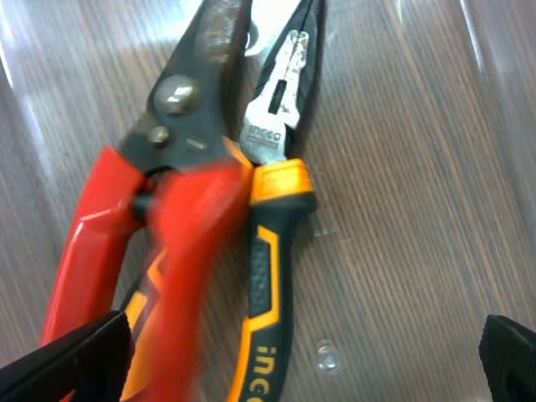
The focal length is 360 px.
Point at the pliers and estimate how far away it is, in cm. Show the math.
Position in the image: (180, 180)
Edges: (89, 176), (306, 214)
Size in the image = √((306 - 89)² + (214 - 176)²) = 220 px
Real size ≈ 6.6 cm
Distance = focal length × real size / size in the image = 360 × 6.6 / 220 = 10.8 cm
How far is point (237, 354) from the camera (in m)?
0.13
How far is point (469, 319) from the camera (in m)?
0.13
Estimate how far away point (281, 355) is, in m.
0.11
